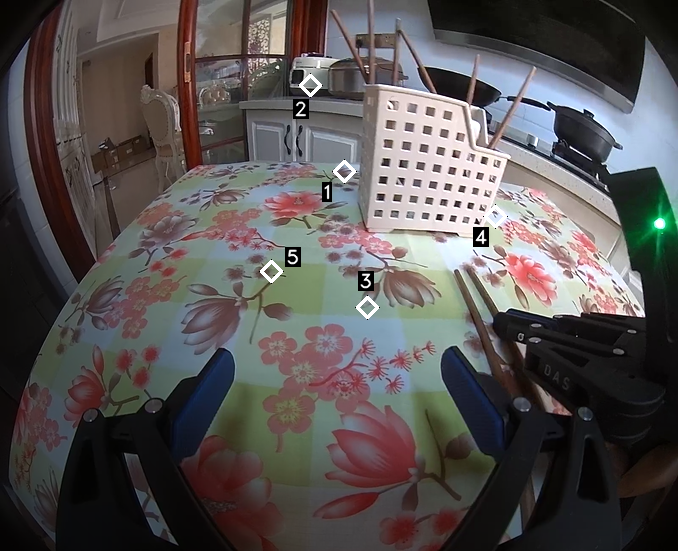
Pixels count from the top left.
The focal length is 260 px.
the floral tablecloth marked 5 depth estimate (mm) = 218
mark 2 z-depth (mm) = 1023
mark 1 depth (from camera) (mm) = 414
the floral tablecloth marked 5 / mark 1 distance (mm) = 271
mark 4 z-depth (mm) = 338
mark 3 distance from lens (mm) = 194
